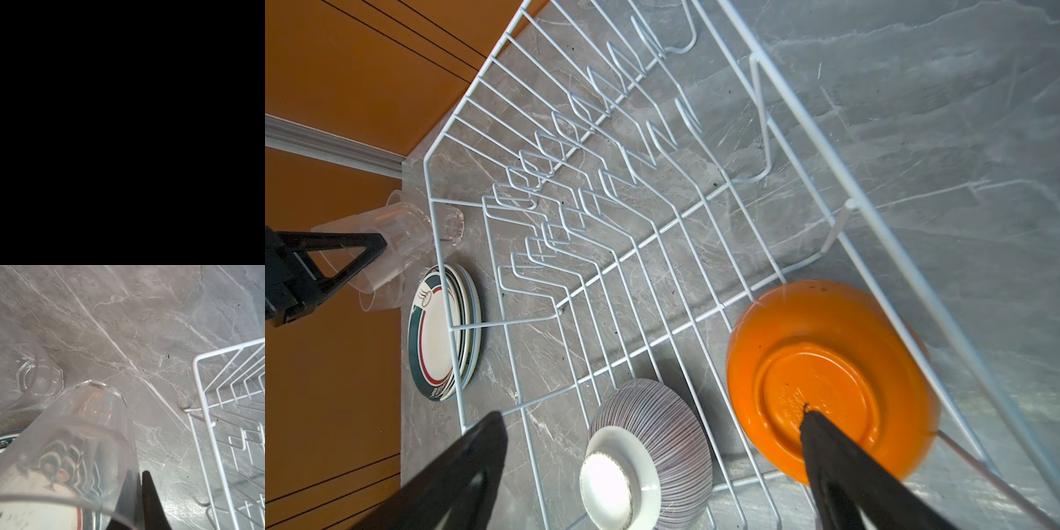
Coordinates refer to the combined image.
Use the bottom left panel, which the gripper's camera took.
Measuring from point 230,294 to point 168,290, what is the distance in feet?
0.379

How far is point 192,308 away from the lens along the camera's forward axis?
0.252 m

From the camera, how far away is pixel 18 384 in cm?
22.6

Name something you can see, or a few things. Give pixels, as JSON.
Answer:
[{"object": "clear glass tumbler", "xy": [69, 448]}]

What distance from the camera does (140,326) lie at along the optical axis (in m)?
0.243

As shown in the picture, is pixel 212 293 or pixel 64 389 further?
pixel 212 293

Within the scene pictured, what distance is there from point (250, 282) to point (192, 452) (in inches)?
12.14

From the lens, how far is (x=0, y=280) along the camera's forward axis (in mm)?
233

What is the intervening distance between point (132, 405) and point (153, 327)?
0.127 metres

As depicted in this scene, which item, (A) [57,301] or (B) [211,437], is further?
(A) [57,301]

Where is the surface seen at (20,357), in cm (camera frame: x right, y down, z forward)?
(-16.7, -5.6, 22.8)

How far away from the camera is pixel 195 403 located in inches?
9.51

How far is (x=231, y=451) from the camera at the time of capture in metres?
0.241

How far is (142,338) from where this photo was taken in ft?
0.795

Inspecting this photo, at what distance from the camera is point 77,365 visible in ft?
0.763

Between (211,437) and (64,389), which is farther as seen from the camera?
(64,389)

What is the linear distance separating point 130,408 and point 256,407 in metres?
0.217

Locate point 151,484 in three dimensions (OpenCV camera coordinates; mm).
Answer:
(10, 43, 79)
